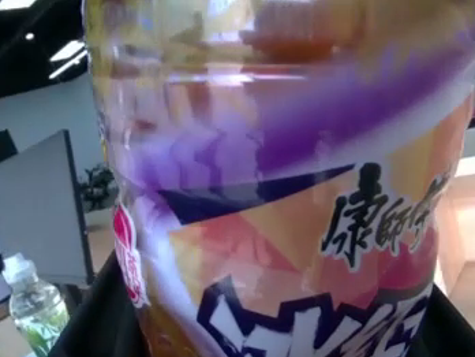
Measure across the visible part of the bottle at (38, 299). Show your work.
Physical size ≈ 6.5 cm
Endpoints: (12, 317), (55, 288)
Size in the image = √((55 − 12)² + (317 − 288)²) = 52 px
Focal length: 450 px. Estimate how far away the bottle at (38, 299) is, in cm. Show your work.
Distance from the camera = focal length × physical size ÷ size in the image = 450 × 6.5 ÷ 52 = 56.2 cm
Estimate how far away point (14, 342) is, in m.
1.018
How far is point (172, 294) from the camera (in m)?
0.073
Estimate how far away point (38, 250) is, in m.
1.030
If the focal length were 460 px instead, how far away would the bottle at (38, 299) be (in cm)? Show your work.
Distance from the camera = focal length × physical size ÷ size in the image = 460 × 6.5 ÷ 52 = 57.5 cm
